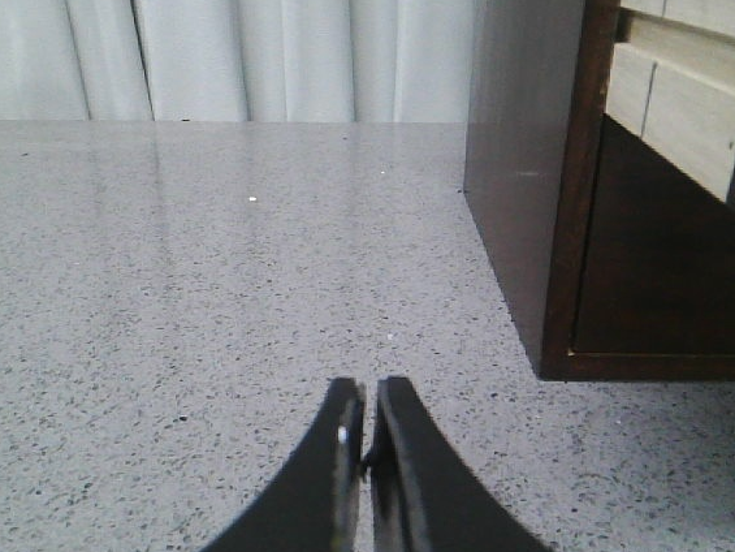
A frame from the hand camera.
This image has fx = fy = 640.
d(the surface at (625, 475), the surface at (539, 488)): 32 mm
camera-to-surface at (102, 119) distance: 715 mm
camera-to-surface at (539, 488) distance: 223 mm
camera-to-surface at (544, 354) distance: 269 mm
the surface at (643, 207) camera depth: 236 mm
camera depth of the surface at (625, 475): 228 mm
